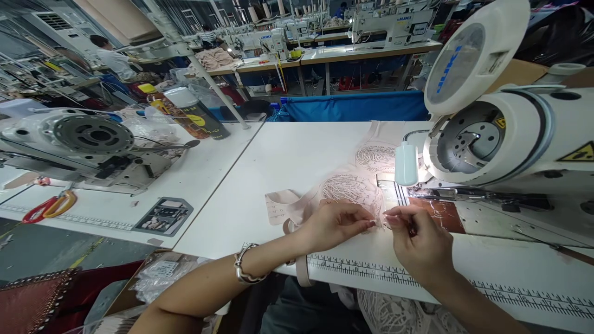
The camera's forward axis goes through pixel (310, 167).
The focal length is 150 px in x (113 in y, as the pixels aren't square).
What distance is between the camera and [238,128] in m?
0.57

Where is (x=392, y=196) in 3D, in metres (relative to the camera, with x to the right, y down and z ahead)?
(0.174, 0.083, 0.311)

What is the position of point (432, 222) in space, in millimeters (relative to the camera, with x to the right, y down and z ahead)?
(147, 89, 177)

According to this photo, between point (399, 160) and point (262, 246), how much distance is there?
26.8 centimetres

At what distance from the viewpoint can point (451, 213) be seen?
0.28 metres

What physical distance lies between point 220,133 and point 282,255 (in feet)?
1.78

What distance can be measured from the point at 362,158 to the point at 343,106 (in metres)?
0.49

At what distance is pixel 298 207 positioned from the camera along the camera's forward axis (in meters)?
0.27

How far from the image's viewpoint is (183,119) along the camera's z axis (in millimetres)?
468

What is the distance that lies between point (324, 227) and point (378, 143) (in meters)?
0.34

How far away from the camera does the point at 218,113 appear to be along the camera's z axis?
2.546 feet

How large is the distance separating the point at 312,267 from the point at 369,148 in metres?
0.37

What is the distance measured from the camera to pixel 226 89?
6.558ft

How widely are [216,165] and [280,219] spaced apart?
0.30m

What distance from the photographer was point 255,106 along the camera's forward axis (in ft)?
2.32

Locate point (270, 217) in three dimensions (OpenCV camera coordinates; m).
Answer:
(-0.083, 0.139, 0.304)

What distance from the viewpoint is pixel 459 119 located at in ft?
0.58

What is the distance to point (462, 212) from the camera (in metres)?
0.28
